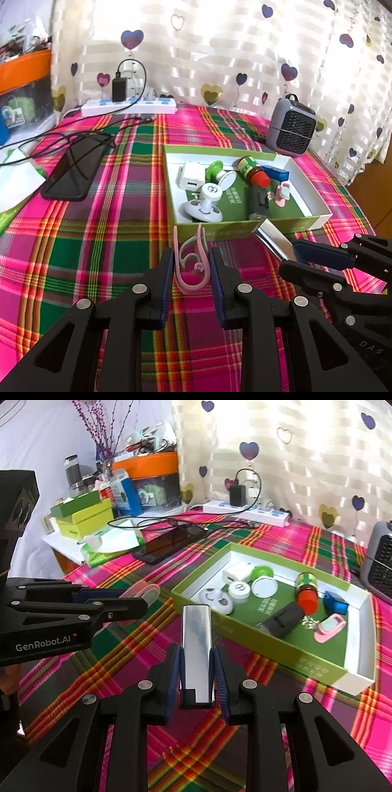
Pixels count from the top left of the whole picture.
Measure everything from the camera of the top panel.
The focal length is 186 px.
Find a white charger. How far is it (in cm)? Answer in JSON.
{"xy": [190, 179], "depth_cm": 24.0}
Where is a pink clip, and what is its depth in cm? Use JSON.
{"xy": [190, 265], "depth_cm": 12.3}
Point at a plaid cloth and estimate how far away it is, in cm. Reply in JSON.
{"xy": [93, 241], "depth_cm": 17.9}
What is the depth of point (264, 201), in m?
0.23
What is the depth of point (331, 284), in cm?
8.9
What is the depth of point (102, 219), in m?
0.20
